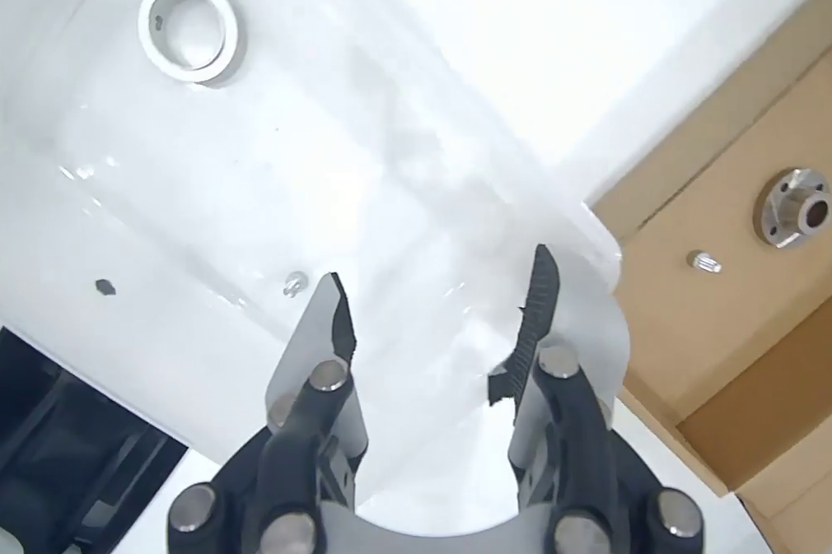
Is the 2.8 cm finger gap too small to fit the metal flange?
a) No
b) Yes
b
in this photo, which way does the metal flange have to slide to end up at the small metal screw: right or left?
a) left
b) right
a
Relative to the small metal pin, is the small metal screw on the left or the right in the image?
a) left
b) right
a
